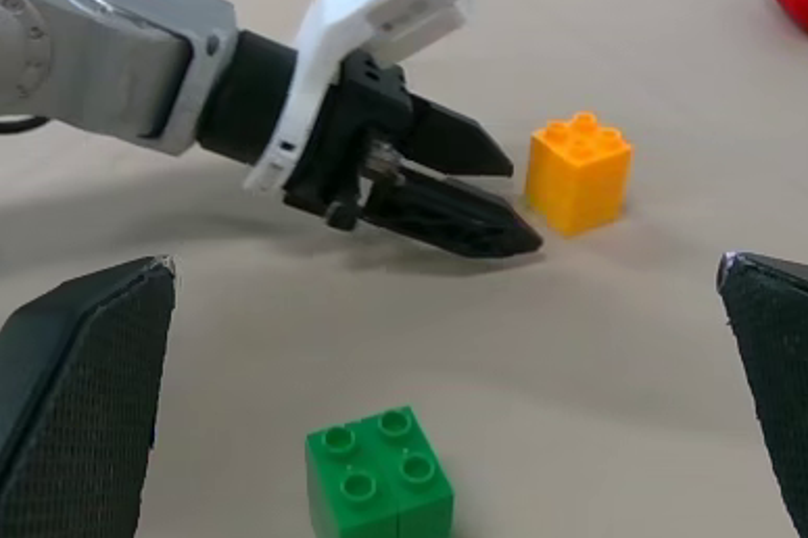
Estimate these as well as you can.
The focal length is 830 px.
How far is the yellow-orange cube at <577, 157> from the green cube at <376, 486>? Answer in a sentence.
From the yellow-orange cube at <577, 157> to the green cube at <376, 486> it is 17.4 centimetres.
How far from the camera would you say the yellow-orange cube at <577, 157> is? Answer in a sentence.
Relative to the camera, the yellow-orange cube at <577, 157> sits at a depth of 32.7 centimetres.
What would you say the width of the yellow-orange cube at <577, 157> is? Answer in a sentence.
The real width of the yellow-orange cube at <577, 157> is roughly 4.0 centimetres.
